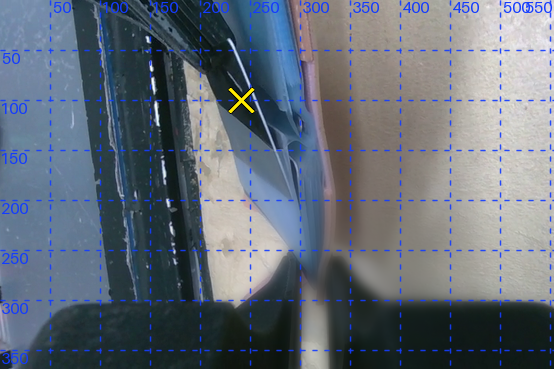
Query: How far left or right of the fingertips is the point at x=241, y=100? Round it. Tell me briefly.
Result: Measured left/right from the fingertips, the point at x=241, y=100 sits 1 in left.
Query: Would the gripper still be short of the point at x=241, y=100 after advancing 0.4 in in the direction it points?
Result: yep
